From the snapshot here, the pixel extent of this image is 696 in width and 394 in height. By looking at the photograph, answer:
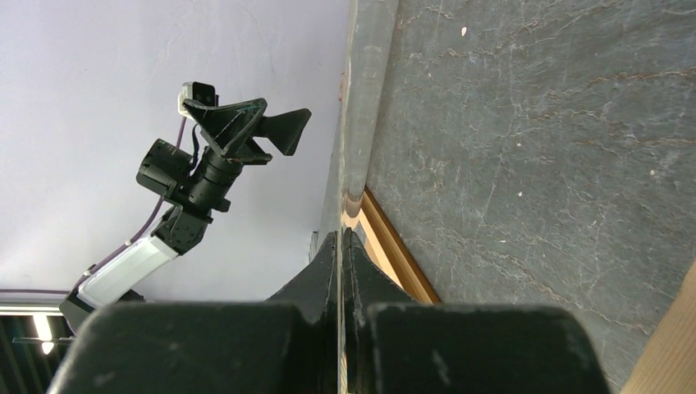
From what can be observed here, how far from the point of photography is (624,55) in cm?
13.1

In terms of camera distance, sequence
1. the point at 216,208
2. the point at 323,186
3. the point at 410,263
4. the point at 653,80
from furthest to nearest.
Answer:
the point at 323,186
the point at 216,208
the point at 410,263
the point at 653,80

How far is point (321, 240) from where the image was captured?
0.86 m

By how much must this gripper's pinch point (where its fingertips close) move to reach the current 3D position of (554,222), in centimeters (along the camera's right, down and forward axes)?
(9.4, -0.6, 0.7)

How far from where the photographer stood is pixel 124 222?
2.900 feet

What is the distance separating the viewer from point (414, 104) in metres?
0.33

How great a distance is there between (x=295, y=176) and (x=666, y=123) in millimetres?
803

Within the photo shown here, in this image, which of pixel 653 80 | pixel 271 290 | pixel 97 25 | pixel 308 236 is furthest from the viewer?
pixel 271 290

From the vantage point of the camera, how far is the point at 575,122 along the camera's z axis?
0.490 ft

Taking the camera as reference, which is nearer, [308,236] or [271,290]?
[308,236]

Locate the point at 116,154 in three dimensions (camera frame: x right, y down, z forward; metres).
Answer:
(-0.523, -0.099, 0.800)

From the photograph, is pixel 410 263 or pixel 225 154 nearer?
pixel 410 263

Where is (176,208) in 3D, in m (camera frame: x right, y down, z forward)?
(-0.255, 0.015, 0.530)

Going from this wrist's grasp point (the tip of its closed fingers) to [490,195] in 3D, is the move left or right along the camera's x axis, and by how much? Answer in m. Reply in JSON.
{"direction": "right", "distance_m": 0.085}

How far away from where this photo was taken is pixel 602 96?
0.14 meters

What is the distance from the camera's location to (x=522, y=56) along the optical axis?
18.6 centimetres

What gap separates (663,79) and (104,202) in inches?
39.73

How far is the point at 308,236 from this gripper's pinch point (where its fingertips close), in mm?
836

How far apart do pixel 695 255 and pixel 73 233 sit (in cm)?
111.1

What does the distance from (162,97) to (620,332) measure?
841 mm

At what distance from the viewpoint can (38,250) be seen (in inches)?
35.40

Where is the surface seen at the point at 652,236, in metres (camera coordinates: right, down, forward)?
(0.101, 0.013, 0.116)

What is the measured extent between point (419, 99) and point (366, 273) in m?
0.26

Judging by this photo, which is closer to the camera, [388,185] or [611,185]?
[611,185]

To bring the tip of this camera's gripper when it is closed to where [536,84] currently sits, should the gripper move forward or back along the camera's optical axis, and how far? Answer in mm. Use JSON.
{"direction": "forward", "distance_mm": 25}

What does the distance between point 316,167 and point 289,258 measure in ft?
0.94

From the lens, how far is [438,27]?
0.29m
